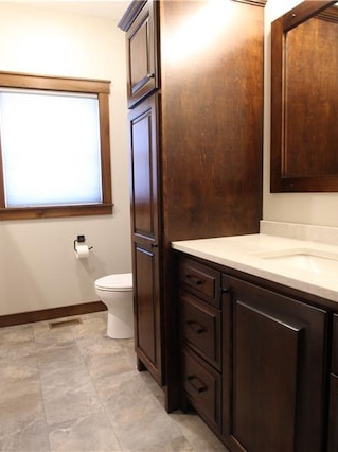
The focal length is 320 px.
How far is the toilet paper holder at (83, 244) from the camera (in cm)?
301.0
